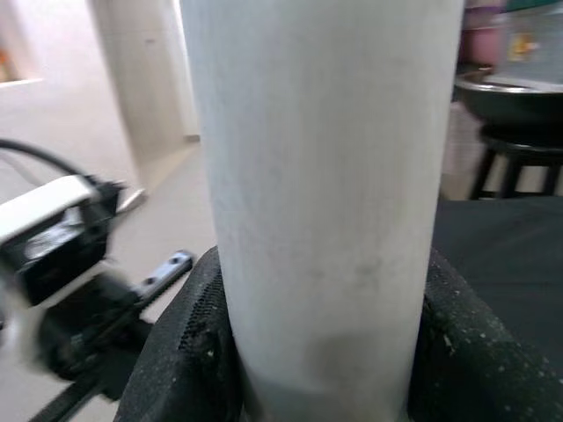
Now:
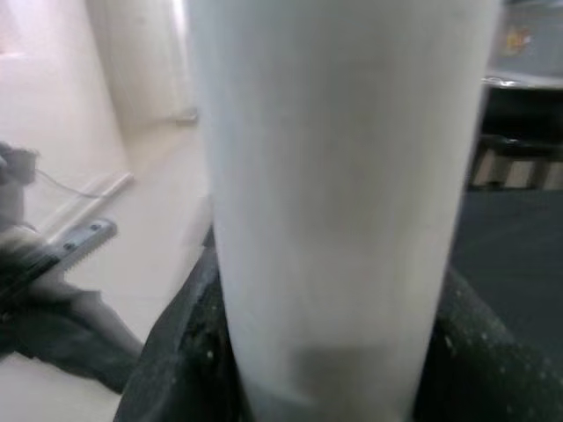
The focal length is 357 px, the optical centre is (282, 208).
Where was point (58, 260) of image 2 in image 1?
moved
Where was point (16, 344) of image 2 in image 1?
moved
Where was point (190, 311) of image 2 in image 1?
on the gripper
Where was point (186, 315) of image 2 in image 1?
on the gripper
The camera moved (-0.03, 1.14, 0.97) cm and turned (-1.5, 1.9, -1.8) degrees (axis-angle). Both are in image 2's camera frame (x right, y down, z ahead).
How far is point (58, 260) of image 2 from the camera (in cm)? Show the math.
Same point in image 1: it moved, so can't triangulate
Depth by eye ≈ 20.1 cm
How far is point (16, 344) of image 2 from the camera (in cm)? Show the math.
Same point in image 1: it moved, so can't triangulate
Depth by eye ≈ 18.2 cm
